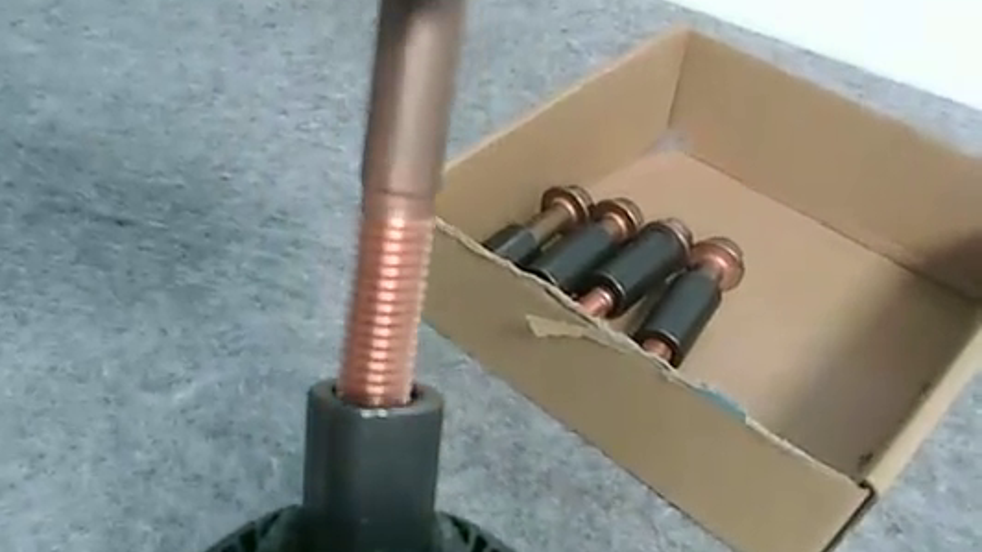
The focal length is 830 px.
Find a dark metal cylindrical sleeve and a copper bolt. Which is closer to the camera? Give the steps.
Dark metal cylindrical sleeve: at (689, 305), depth: about 27.4 cm
Copper bolt: at (418, 47), depth: about 9.5 cm
Compare the depths: 9.5 < 27.4
Answer: copper bolt
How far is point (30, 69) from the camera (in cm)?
38.2
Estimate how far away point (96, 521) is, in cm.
23.4
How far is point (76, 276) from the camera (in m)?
0.296
